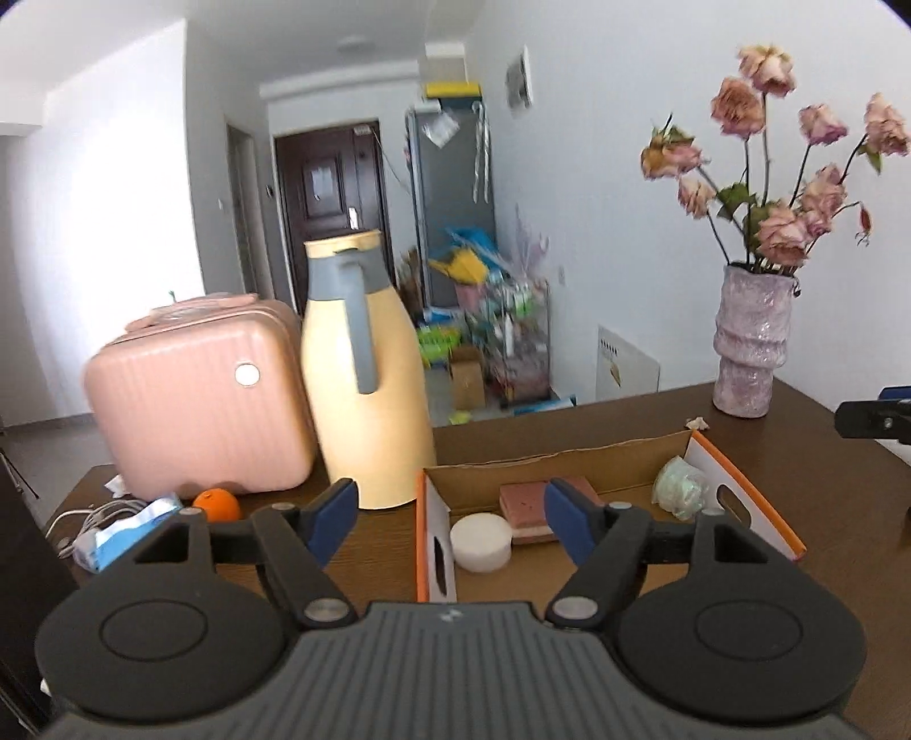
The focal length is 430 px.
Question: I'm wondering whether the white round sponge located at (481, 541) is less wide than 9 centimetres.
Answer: yes

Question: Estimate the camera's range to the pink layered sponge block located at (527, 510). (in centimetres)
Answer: about 41.8 centimetres

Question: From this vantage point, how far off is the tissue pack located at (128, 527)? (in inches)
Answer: about 13.9 inches

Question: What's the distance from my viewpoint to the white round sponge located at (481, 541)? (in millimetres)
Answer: about 378 millimetres

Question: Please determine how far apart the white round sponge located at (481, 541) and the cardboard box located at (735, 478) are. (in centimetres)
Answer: about 27.2 centimetres

